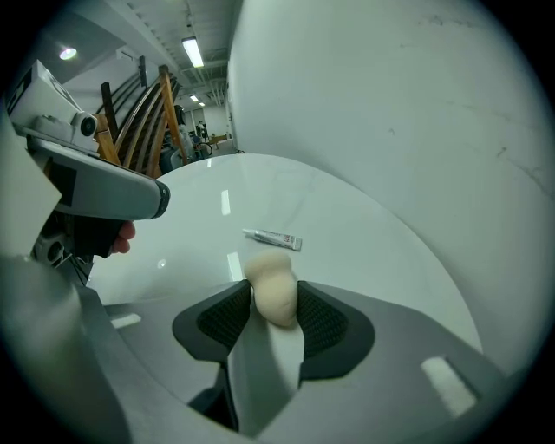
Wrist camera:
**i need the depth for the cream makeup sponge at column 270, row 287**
9.8 cm

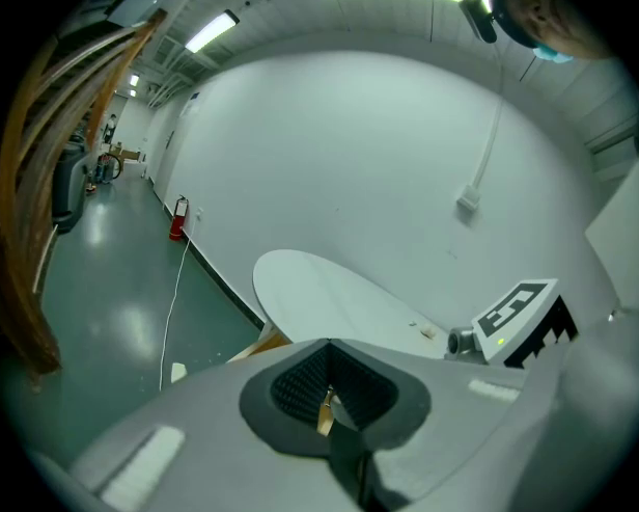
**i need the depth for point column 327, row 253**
80.4 cm

